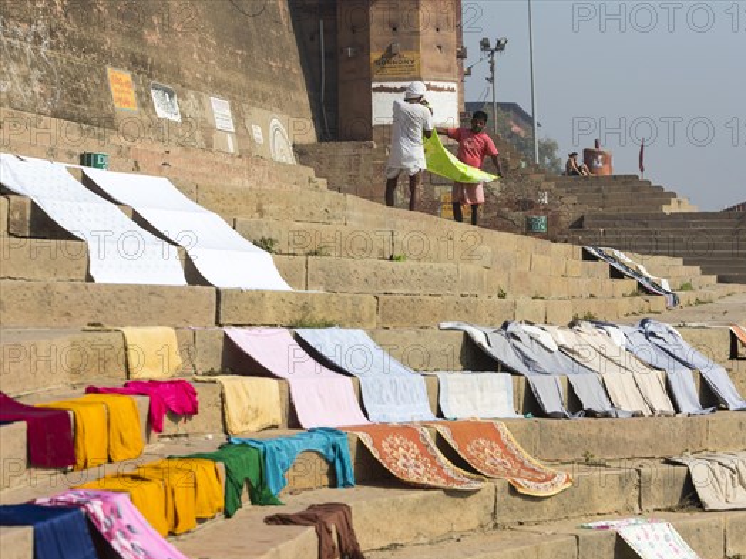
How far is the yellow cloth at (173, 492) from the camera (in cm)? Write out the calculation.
Edge pixels: (158, 460), (194, 528)
Actual size ~ 33.0 cm
Size in pixels = sqrt((194 - 158)**2 + (528 - 460)**2) = 77 px
Focal length ~ 2390 px
Depth = focal length * actual size / size in pixels = 2390 * 33.0 / 77 = 1024.3 cm
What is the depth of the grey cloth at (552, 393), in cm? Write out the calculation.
Edge pixels: (525, 374), (572, 416)
Actual size ~ 42.6 cm
Size in pixels = sqrt((572 - 525)**2 + (416 - 374)**2) = 63 px
Depth = focal length * actual size / size in pixels = 2390 * 42.6 / 63 = 1616.1 cm
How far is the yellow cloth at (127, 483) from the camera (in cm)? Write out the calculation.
Edge pixels: (78, 485), (168, 534)
Actual size ~ 42.5 cm
Size in pixels = sqrt((168 - 78)**2 + (534 - 485)**2) = 102 px
Depth = focal length * actual size / size in pixels = 2390 * 42.5 / 102 = 995.8 cm
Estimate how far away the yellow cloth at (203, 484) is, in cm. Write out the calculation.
Edge pixels: (182, 458), (214, 517)
Actual size ~ 29.8 cm
Size in pixels = sqrt((214 - 182)**2 + (517 - 458)**2) = 67 px
Depth = focal length * actual size / size in pixels = 2390 * 29.8 / 67 = 1063.0 cm
